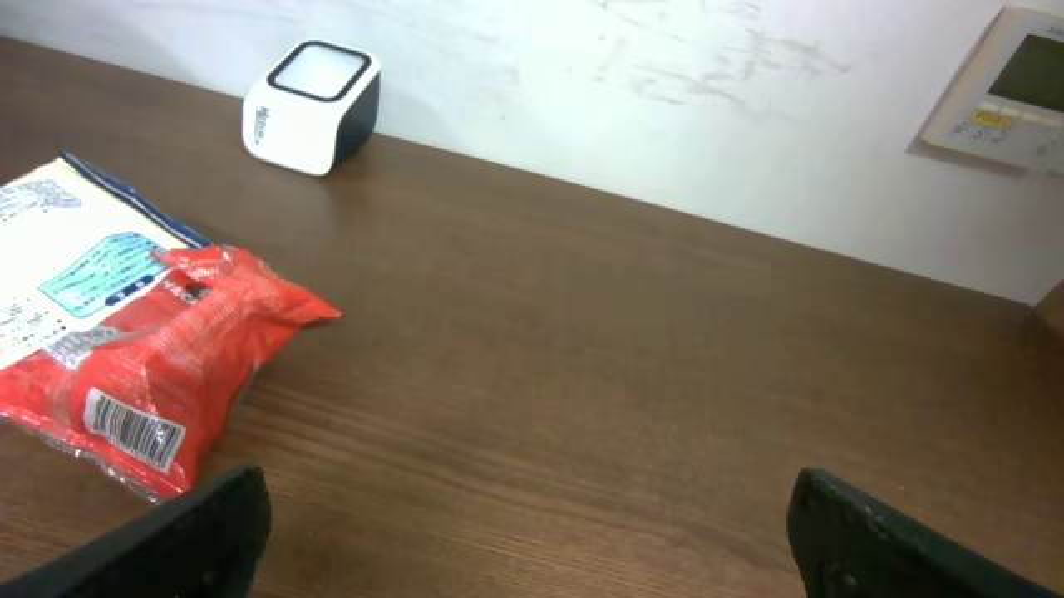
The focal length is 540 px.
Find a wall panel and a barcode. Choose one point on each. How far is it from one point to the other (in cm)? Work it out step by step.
Wall panel: at (1003, 83), depth ≈ 49.7 cm
Barcode: at (135, 427), depth ≈ 22.7 cm
Difference in the image plane ≈ 66.0 cm
Depth difference = 49.7 - 22.7 = 27.0 cm
Straight-line distance = √(difference in the image plane² + depth difference²) = √(66.0² + 27.0²) = 71.3 cm
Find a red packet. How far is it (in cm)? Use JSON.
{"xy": [158, 359], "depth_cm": 23.2}
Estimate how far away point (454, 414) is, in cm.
31.3
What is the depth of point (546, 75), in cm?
55.9
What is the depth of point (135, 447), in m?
0.229
